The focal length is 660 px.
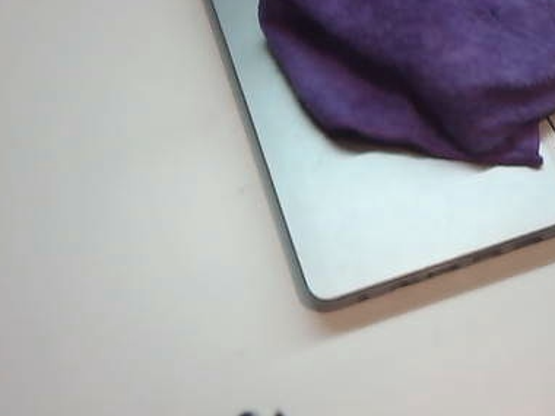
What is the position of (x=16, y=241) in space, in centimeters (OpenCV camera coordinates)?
(-13.5, 1.7, 35.9)

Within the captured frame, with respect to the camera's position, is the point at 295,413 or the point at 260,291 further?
the point at 260,291

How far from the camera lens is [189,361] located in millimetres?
317

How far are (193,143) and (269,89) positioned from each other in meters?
0.053

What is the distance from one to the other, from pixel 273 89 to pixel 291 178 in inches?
2.17

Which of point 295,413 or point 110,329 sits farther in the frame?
point 110,329

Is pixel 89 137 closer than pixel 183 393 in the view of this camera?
No

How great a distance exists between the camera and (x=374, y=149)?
0.330 meters

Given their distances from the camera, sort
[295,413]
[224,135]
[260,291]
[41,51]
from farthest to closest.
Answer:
[41,51], [224,135], [260,291], [295,413]

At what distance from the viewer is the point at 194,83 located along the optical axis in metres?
0.388

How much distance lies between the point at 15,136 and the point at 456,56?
0.249 meters

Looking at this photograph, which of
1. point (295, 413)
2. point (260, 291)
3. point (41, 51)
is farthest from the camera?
point (41, 51)

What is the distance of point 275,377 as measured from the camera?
1.010ft

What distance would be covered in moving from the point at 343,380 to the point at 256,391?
40 millimetres

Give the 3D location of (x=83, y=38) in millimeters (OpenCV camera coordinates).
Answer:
(-119, -105, 415)

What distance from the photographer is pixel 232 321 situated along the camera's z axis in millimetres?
322

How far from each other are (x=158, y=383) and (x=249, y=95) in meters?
0.150

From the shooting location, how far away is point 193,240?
0.344 meters

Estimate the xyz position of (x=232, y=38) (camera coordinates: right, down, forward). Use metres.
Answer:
(-0.025, -0.095, 0.370)

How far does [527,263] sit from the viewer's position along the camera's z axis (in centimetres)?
31.3

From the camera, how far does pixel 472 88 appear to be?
0.297m

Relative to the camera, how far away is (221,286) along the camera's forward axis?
0.331 m

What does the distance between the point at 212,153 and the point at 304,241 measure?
84 mm
